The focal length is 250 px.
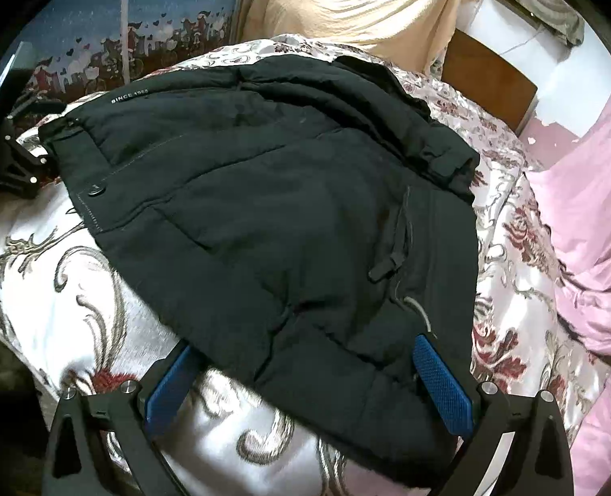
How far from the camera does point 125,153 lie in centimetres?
14.2

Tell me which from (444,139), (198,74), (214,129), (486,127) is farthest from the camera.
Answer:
(486,127)

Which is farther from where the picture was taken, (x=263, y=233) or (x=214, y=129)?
(x=214, y=129)

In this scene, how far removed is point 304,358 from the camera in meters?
0.09

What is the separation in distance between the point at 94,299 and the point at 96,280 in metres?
0.01

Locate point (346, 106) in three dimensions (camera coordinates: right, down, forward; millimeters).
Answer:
(59, -208, 318)

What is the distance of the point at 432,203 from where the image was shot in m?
0.25

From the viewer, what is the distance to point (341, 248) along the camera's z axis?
13.1 cm

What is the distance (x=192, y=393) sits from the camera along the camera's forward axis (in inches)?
3.18

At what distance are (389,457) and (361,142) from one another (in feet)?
1.07

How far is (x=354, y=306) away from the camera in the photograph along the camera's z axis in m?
0.12

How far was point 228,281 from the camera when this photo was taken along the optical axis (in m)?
0.10

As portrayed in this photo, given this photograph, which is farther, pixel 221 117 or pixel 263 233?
pixel 221 117

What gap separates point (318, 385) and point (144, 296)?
0.08m

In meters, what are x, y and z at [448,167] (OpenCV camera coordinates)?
(0.218, -0.126, 0.320)

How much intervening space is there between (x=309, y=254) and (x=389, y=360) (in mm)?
64

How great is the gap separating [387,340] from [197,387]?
3.46 inches

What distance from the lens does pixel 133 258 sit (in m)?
0.10

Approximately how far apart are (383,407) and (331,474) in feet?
0.13

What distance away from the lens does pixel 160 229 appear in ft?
0.36

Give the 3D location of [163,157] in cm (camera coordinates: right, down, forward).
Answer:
(-9.9, -6.5, 14.6)

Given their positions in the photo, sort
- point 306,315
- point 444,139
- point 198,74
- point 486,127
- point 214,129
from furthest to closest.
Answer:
point 486,127
point 444,139
point 198,74
point 214,129
point 306,315
